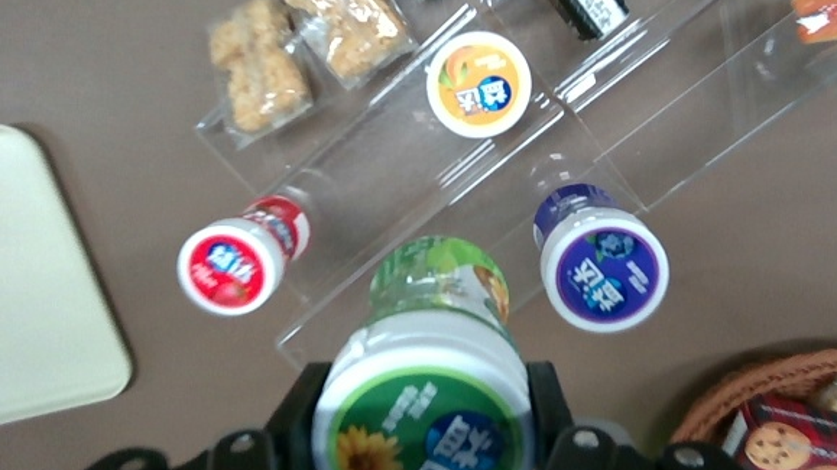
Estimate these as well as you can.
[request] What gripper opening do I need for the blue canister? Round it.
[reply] I'd estimate 5 cm.
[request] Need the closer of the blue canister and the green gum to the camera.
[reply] The green gum, I think.
